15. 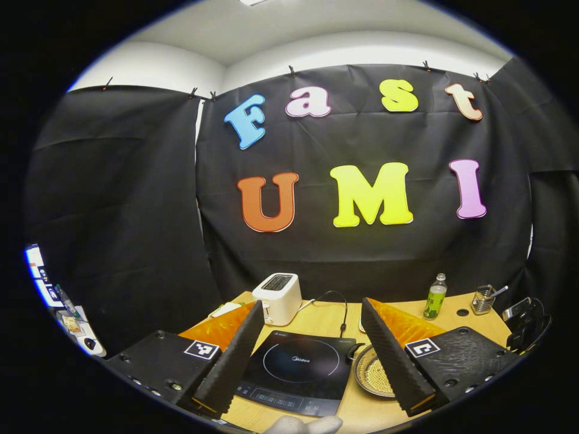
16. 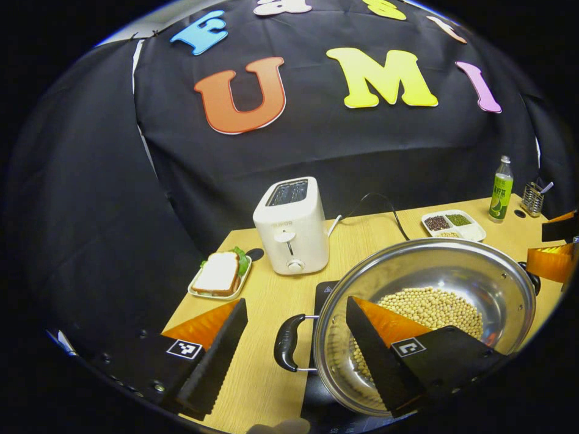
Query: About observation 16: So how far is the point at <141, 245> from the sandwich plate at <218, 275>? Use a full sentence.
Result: In the real scene, the point at <141, 245> and the sandwich plate at <218, 275> are separated by 39.5 centimetres, point to point.
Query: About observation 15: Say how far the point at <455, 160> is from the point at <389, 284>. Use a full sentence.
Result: distance from the point at <455, 160> to the point at <389, 284> is roughly 70.0 centimetres
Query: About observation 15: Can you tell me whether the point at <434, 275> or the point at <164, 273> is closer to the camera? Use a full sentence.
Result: Comparing the point at <434, 275> and the point at <164, 273>, the smaller distance from the camera belongs to the point at <434, 275>.
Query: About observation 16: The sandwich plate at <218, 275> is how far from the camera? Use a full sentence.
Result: Along the camera's viewing axis, the sandwich plate at <218, 275> is 34.6 centimetres out.
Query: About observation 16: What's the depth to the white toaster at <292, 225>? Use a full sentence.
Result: The picture puts the white toaster at <292, 225> at a depth of 31.0 centimetres.
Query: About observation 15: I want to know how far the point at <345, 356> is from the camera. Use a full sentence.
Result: Along the camera's viewing axis, the point at <345, 356> is 34.5 centimetres out.
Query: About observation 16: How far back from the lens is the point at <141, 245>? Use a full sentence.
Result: The camera sees the point at <141, 245> at a depth of 50.8 centimetres.
